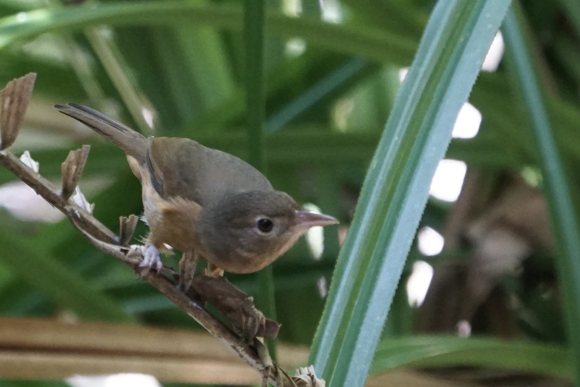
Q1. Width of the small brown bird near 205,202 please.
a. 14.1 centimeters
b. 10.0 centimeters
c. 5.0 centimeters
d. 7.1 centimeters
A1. c. 5.0 centimeters

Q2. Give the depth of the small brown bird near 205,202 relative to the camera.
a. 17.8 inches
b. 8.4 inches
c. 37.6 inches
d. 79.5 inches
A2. a. 17.8 inches

